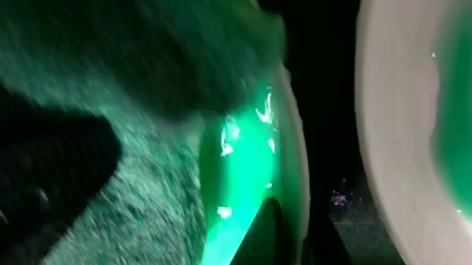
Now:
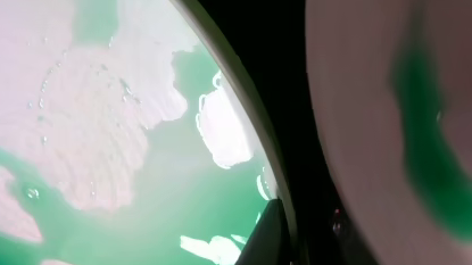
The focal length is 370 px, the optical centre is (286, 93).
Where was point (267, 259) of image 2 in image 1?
on the gripper
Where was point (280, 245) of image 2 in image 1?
on the gripper
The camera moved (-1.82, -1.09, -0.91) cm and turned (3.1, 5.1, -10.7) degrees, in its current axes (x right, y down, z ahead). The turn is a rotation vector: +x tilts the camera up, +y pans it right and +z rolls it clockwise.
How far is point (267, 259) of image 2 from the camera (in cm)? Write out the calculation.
Same point in image 1: it moves with the camera, so can't triangulate
Depth ≈ 6.3 cm
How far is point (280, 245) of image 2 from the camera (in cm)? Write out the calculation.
Same point in image 1: it moves with the camera, so can't triangulate
Depth ≈ 7.0 cm
